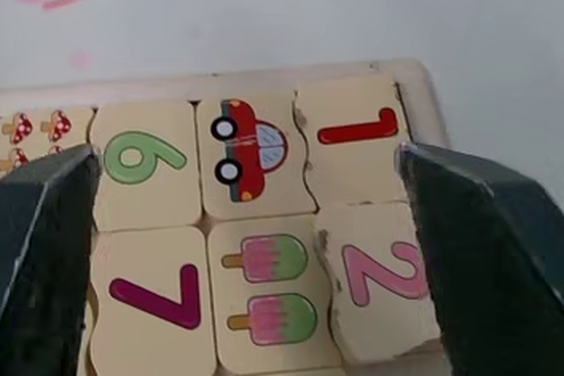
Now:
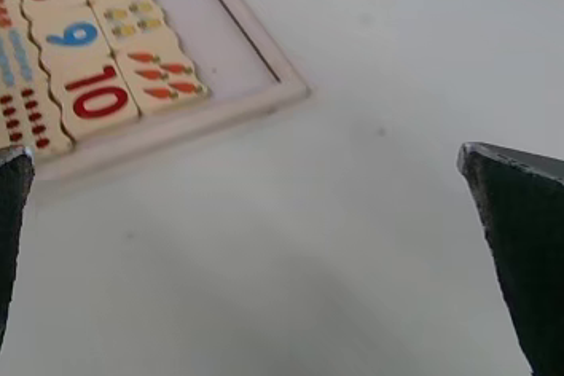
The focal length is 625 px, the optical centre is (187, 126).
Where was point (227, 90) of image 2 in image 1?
out of view
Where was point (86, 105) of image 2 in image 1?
out of view
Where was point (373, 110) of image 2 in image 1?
out of view
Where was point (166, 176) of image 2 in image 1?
out of view
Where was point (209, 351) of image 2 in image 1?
out of view
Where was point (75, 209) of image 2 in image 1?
out of view
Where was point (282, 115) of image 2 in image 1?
out of view
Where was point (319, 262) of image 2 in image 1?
out of view
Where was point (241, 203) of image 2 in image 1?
out of view
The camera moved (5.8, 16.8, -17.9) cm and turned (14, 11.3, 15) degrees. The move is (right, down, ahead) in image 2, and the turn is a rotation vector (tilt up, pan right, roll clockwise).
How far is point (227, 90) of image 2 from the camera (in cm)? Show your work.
Same point in image 1: out of view, so can't triangulate
Estimated depth ≈ 24.3 cm
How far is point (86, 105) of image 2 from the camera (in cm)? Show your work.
Same point in image 1: out of view, so can't triangulate
Estimated depth ≈ 23.7 cm
